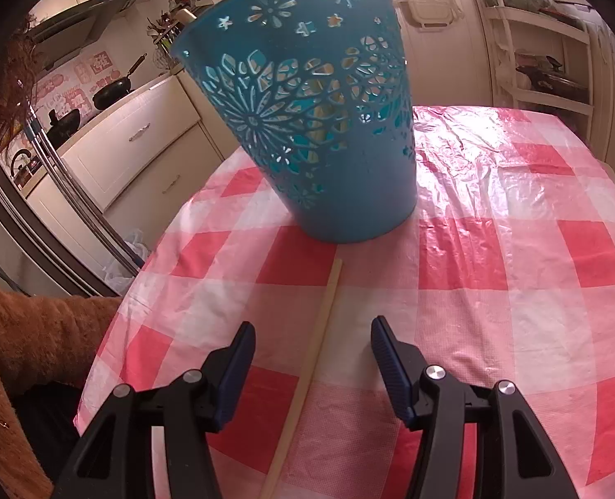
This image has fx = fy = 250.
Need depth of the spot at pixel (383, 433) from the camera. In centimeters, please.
Its depth is about 8.7 centimeters.
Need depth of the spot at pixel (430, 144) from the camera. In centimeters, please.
Its depth is about 21.8 centimeters.
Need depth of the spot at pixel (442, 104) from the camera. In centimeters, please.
Its depth is about 80.8 centimeters.
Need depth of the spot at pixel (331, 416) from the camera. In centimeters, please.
Its depth is about 10.1 centimeters.
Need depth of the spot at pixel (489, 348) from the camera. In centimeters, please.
Its depth is about 9.2 centimeters.
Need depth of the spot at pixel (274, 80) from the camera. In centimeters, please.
Its depth is about 8.9 centimeters.
